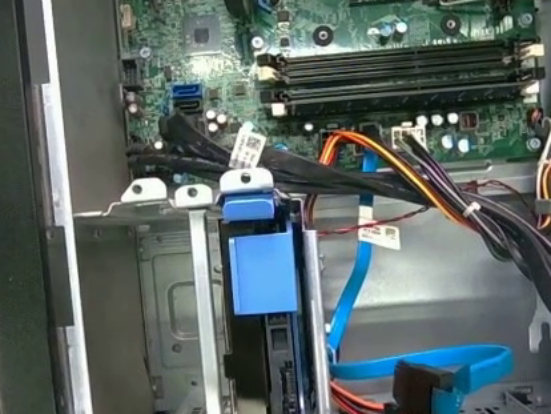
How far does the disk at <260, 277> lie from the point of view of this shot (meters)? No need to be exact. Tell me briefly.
The z-distance from the camera to the disk at <260, 277> is 0.17 m.

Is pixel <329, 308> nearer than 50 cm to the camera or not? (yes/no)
yes

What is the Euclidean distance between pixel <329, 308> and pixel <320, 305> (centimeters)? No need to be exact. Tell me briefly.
distance from pixel <329, 308> to pixel <320, 305> is roughly 15 cm

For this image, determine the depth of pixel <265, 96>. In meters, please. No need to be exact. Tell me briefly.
The distance between the lens and pixel <265, 96> is 0.30 m.

